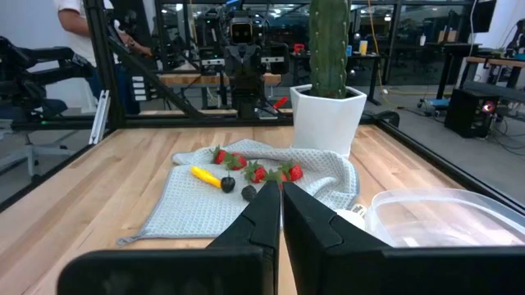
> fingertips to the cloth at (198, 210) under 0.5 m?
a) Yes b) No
a
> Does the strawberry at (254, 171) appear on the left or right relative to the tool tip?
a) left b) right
a
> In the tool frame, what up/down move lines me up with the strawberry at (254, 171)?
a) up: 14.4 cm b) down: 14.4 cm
b
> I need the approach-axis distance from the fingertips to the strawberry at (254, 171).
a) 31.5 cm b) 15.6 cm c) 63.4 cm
a
